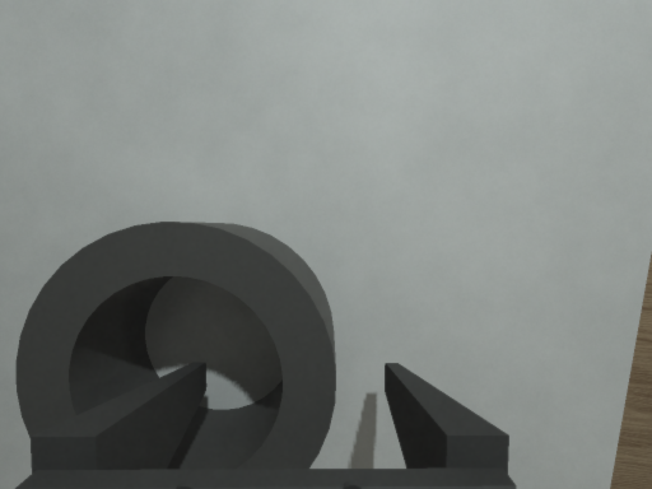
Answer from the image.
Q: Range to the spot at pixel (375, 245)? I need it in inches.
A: 6 inches
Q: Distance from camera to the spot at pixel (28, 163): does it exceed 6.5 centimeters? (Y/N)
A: Y
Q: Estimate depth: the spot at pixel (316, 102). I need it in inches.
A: 6 inches
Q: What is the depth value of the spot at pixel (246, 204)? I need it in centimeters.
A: 16 centimeters
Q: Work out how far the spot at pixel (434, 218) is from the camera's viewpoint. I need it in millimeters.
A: 158 millimeters
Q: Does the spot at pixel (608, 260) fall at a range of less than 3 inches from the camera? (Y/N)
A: N
